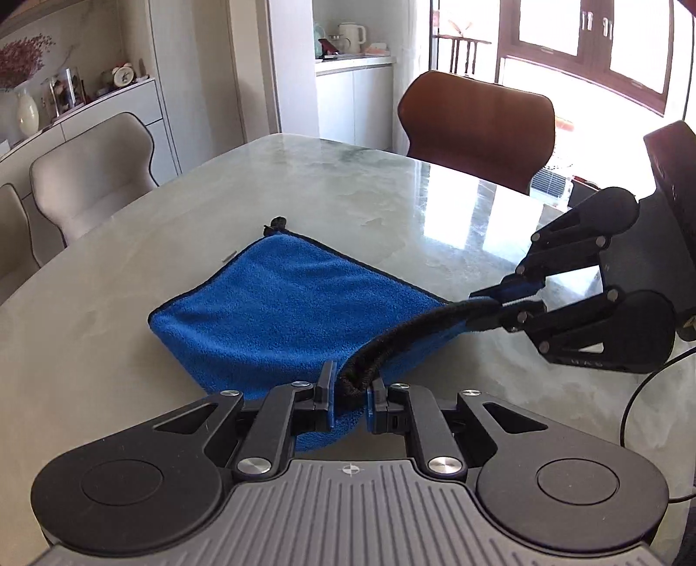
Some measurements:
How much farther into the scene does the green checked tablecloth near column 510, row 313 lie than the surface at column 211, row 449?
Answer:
no green checked tablecloth in view
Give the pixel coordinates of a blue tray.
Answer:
blue tray not visible
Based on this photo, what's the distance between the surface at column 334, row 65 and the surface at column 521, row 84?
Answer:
131.9 cm
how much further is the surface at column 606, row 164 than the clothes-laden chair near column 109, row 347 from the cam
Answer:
not in frame
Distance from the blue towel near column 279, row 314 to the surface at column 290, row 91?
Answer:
136.4 cm
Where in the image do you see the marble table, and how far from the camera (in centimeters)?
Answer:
column 357, row 200, 44.3 cm
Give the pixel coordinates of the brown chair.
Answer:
column 479, row 126
